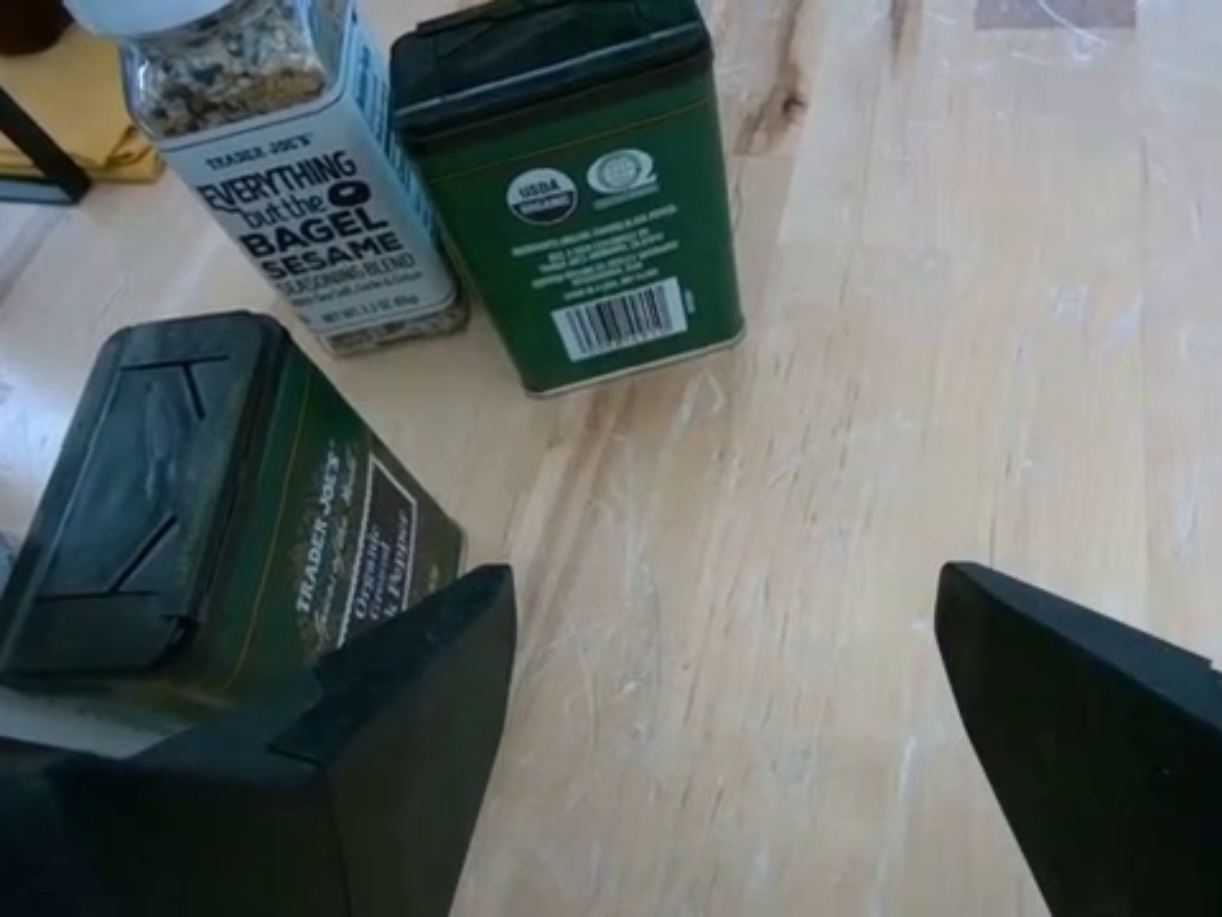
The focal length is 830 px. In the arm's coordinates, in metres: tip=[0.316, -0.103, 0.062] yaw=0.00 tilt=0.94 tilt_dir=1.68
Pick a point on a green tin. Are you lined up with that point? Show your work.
Green tin: pixel (556, 90)
Where the gripper would land, going straight down: (734, 738)
Error right in the picture ≈ -0.020 m
Error up in the picture ≈ 0.088 m
Picture right, in the arm's axes = (cos(yaw), sin(yaw)) = (cos(0.00), sin(0.00)) = (1.000, 0.000)
Picture up, in the arm's axes = (-sin(yaw), cos(yaw)) = (0.000, 1.000)
Move = error right × picture right + error up × picture up = -0.020 × (1.000, 0.000) + 0.088 × (0.000, 1.000) = (-0.020, 0.088) m
Goal = tip + move = (0.316, -0.103) + (-0.020, 0.088) = (0.296, -0.015) m
Length of the move = √((-0.020)² + 0.088²) = 0.090 m
Lined up (within 0.02 m)? 0.090 ≥ 0.02, so no
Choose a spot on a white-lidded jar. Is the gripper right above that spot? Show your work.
White-lidded jar: pixel (255, 75)
Where the gripper would land, going straight down: (734, 738)
Error right in the picture ≈ -0.079 m
Error up in the picture ≈ 0.105 m
Picture right, in the arm's axes = (cos(yaw), sin(yaw)) = (cos(0.00), sin(0.00)) = (1.000, 0.000)
Picture up, in the arm's axes = (-sin(yaw), cos(yaw)) = (0.000, 1.000)
Move = error right × picture right + error up × picture up = -0.079 × (1.000, 0.000) + 0.105 × (0.000, 1.000) = (-0.079, 0.105) m
Goal = tip + move = (0.316, -0.103) + (-0.079, 0.105) = (0.237, 0.002) m
Length of the move = √((-0.079)² + 0.105²) = 0.131 m
Lined up (within 0.02 m)? 0.131 ≥ 0.02, so no
